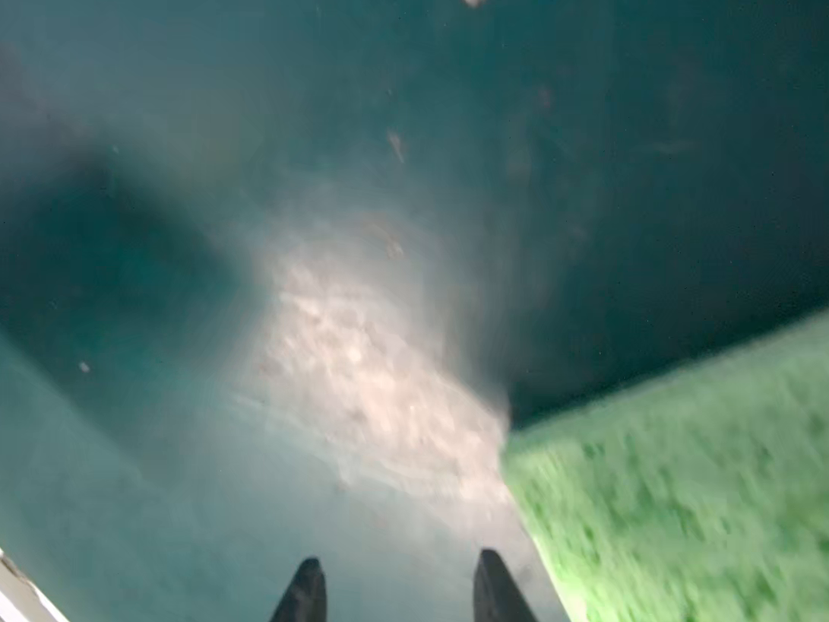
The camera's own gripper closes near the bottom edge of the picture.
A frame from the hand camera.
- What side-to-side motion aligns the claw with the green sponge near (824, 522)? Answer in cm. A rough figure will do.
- Right: 9 cm
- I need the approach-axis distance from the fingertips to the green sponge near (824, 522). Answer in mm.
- 8 mm
